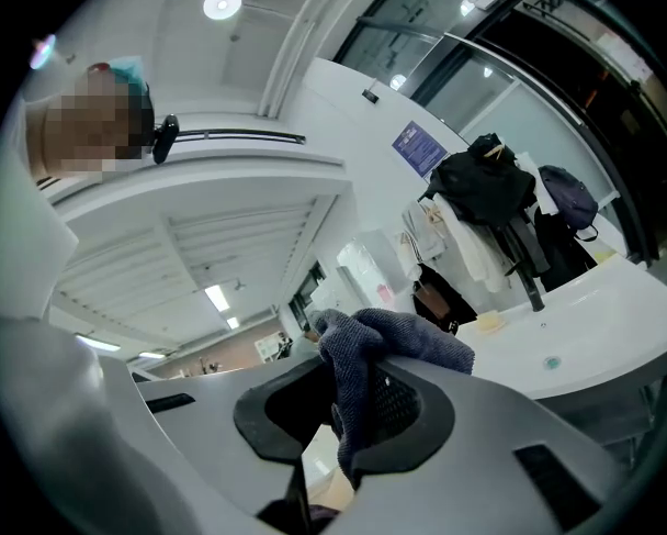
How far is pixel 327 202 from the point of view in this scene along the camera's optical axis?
210.5 centimetres

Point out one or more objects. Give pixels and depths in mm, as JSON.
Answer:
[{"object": "cloth", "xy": [374, 344], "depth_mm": 84}]

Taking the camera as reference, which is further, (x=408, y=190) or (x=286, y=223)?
(x=286, y=223)

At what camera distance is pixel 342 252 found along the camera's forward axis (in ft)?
5.515

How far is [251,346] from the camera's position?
15.066 feet

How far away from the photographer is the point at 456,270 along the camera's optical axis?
1132 mm

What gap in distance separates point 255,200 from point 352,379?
1.710 meters

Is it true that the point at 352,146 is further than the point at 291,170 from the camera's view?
Yes

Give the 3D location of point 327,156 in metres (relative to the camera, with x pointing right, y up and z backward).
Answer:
(-0.084, 1.239, -1.661)

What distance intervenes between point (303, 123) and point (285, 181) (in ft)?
5.891

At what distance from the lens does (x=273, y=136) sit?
6.592ft

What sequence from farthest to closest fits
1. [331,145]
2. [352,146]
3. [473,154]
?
[331,145], [352,146], [473,154]

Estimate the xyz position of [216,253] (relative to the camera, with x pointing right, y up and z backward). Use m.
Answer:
(-1.623, 0.200, -2.065)

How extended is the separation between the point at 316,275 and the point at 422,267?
8.476 ft

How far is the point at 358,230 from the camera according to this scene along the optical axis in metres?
1.901

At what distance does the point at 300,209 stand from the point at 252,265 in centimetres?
137.3

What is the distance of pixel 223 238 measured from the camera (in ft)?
6.318

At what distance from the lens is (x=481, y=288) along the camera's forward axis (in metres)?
0.997
